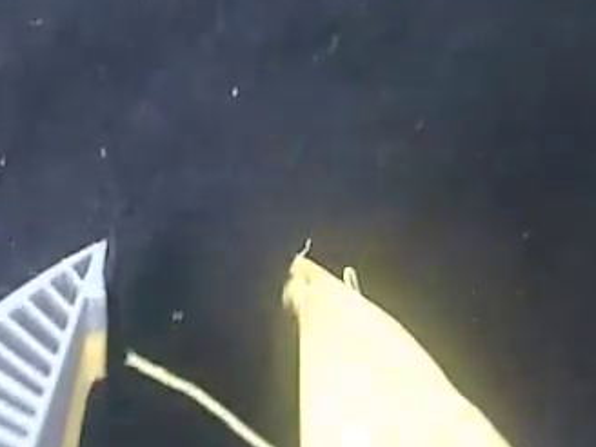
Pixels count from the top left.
The nearer to the camera, of point (73, 282) and point (209, 89), is point (73, 282).
Comparing point (106, 173) and point (91, 275), the smaller distance from the camera belongs to point (91, 275).
Going straight from point (222, 304) to point (73, 282) covers 3.3 centimeters.
The camera sees point (409, 144) at a depth of 14.9 centimeters.
